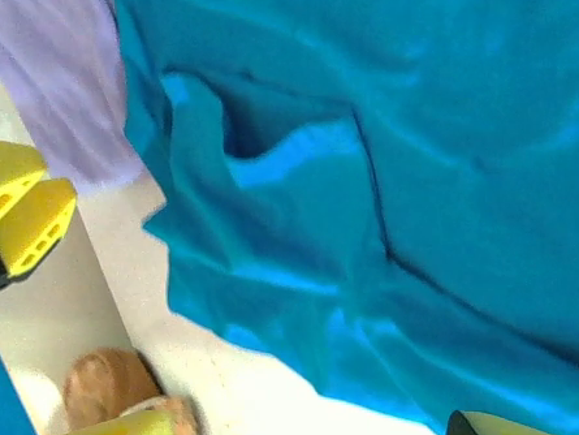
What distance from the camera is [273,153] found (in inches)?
11.06

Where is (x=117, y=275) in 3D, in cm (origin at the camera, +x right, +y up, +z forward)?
(-19.4, -6.6, 58.1)

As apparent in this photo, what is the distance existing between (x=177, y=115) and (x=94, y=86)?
110 mm

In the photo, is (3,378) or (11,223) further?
(3,378)

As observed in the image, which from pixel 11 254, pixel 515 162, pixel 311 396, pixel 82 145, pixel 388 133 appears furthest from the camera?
pixel 82 145

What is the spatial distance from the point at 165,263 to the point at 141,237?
0.141ft

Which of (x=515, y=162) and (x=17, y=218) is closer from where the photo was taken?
(x=515, y=162)

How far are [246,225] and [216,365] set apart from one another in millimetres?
207

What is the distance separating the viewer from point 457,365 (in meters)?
0.237

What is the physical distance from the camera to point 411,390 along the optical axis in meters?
0.258

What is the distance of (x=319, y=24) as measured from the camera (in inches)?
9.82

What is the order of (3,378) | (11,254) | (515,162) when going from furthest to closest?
(3,378) → (11,254) → (515,162)

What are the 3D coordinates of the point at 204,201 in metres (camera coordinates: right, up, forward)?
(-0.055, 0.010, 0.335)

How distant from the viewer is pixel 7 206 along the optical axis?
26.2 cm

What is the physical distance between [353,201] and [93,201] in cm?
37.5

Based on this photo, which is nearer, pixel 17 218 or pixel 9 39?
pixel 17 218

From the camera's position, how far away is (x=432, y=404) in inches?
9.86

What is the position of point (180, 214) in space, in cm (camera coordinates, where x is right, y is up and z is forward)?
(-7.5, 0.2, 35.6)

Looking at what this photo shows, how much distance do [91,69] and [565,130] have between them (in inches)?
13.47

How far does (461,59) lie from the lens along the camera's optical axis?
206mm

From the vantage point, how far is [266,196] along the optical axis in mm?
310

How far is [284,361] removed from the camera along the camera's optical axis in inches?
13.59

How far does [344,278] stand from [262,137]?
0.094m
